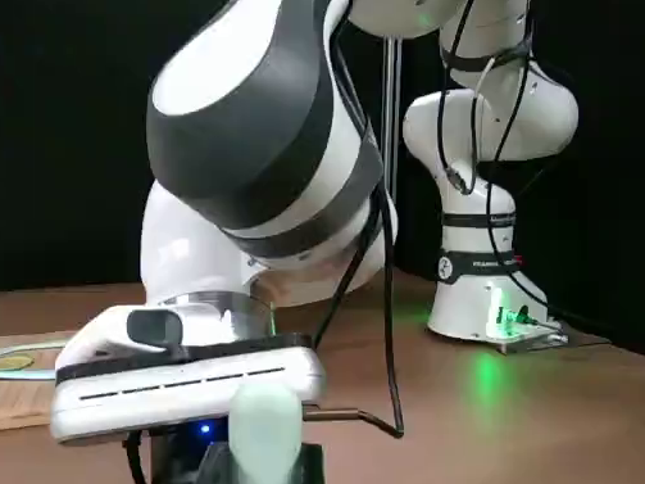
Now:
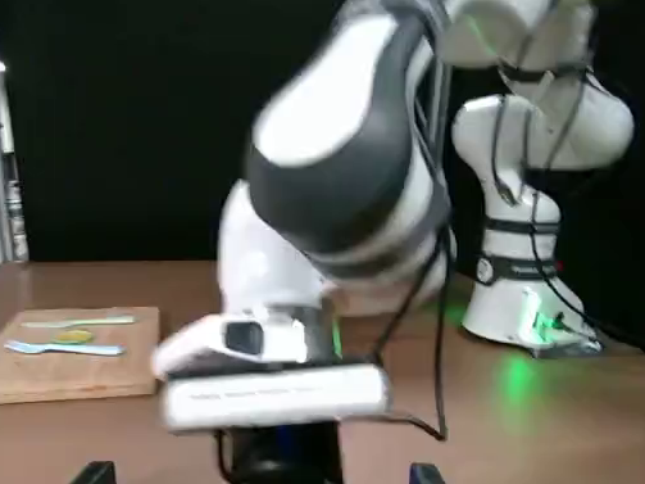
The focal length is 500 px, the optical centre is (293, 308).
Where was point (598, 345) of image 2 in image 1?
[564, 338]
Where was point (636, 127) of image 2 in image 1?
[580, 113]
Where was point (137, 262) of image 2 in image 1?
[91, 286]
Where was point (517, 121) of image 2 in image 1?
[465, 112]
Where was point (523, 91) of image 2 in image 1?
[467, 80]
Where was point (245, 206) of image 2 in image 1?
[165, 190]
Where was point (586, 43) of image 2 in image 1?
[524, 28]
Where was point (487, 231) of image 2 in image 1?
[445, 228]
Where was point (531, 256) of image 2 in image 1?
[490, 249]
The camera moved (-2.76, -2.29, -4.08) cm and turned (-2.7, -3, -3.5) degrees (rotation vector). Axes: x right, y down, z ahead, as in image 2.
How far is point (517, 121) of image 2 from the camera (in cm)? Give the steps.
In image 1: (465, 112)
Lens distortion: small
Without the rotation = (465, 112) rotated by (2.7, 3, 3.5) degrees = (512, 92)
Parallax in y = 92 − 121 = -29 px
Pixels from centre = 92 − 308 = -216 px
Depth = (focal length × move down − pixels from centre × move ahead) / parallax = (500 × (-2.29) − (-216) × (-4.08)) / (-29) = (-1145 − 881.28) / (-29) = -2026.28 / (-29) = 69.9 cm
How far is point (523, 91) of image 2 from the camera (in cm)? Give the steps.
In image 1: (467, 80)
Lens distortion: small
Without the rotation = (467, 80) rotated by (2.7, 3, 3.5) degrees = (516, 58)
Parallax in y = 58 − 91 = -33 px
Pixels from centre = 58 − 308 = -250 px
Depth = (focal length × move down − pixels from centre × move ahead) / parallax = (500 × (-2.29) − (-250) × (-4.08)) / (-33) = (-1145 − 1020) / (-33) = -2165 / (-33) = 65.6 cm
